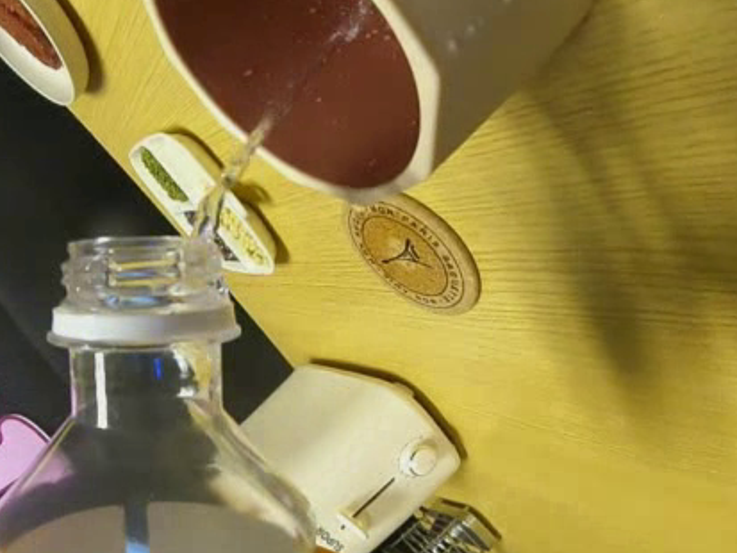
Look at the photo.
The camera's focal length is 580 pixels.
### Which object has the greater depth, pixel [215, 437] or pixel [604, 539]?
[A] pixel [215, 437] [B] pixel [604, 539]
B

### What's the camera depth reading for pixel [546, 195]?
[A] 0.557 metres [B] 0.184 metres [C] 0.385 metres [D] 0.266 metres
D

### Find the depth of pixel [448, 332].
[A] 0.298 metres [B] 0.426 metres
B

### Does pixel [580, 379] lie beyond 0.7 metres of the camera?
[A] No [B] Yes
A

